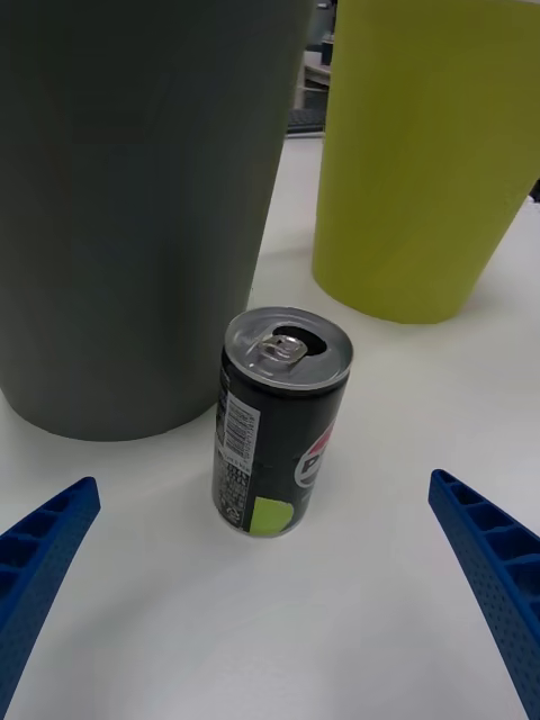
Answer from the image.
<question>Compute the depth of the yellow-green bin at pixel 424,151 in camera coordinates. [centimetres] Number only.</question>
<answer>29.8</answer>
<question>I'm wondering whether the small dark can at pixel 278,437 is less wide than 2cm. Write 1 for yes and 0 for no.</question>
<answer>0</answer>
